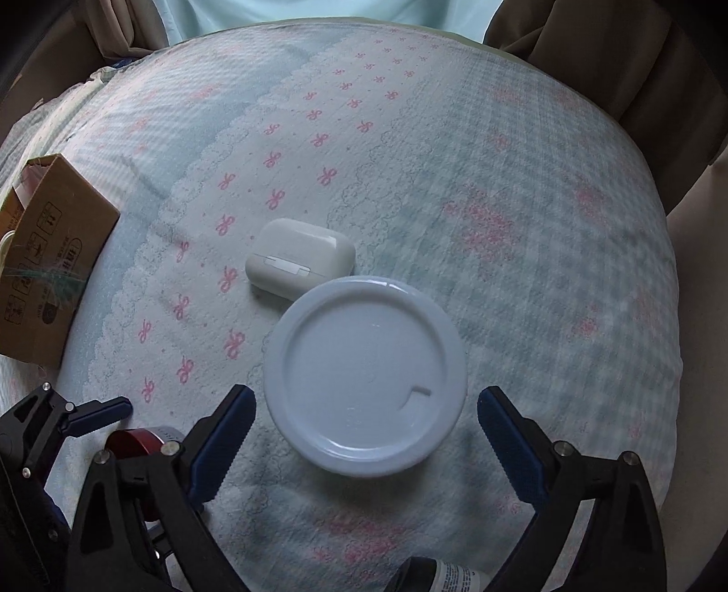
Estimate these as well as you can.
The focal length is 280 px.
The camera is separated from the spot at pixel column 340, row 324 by 9.4cm.
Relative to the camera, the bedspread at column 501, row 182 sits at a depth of 16.8cm.
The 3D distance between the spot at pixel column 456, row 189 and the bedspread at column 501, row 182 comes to 3.9cm.
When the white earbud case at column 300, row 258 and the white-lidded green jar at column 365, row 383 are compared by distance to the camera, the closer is the white-lidded green jar.
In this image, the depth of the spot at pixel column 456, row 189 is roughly 16.6cm.
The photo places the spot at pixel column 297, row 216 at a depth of 16.3cm.
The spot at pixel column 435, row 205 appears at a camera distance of 16.2cm.
